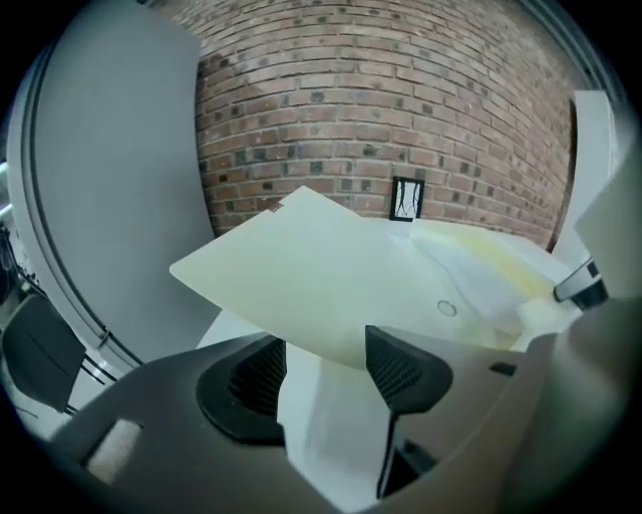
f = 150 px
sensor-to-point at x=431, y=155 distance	40.3 centimeters.
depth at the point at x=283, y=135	41.9 centimeters.
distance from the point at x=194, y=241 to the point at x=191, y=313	25.3 centimeters.
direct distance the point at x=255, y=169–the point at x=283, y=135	15.6 centimeters.
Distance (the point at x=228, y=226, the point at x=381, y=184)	64.5 centimeters.
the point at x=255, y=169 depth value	48.0 centimeters.
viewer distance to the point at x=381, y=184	47.9 centimeters.
